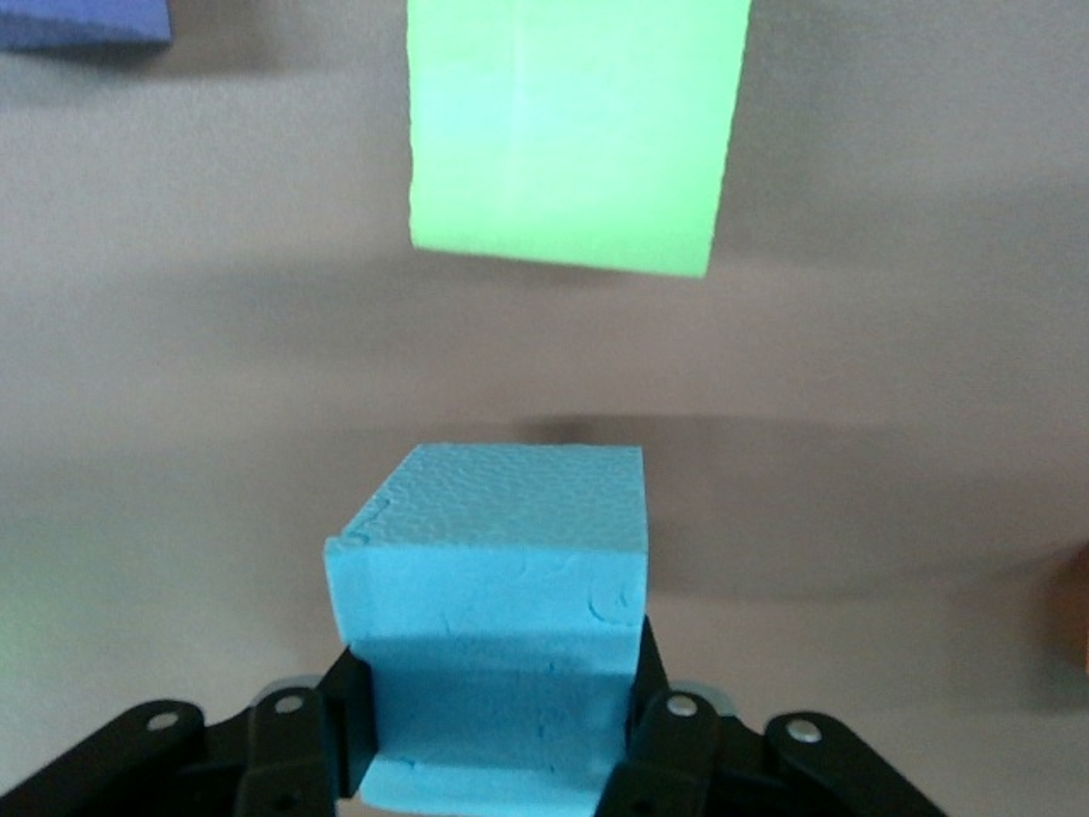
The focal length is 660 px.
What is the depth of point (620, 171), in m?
0.119
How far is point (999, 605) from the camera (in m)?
0.217
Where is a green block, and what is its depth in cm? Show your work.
Pixel: (572, 118)
Edge pixels: (412, 138), (727, 138)
Size in the image = 727 - 412 = 315 px
True size ≈ 5.7 cm
Depth = focal length × true size / size in the image = 660 × 5.7 / 315 = 11.9 cm
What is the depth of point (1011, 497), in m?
0.201
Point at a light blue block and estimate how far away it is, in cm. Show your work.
Pixel: (489, 571)
Edge pixels: (341, 630), (640, 630)
Size in the image = 640 - 341 = 299 px
True size ≈ 5.5 cm
Depth = focal length × true size / size in the image = 660 × 5.5 / 299 = 12.1 cm
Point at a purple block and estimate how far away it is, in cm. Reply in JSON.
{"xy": [31, 33], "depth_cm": 15.8}
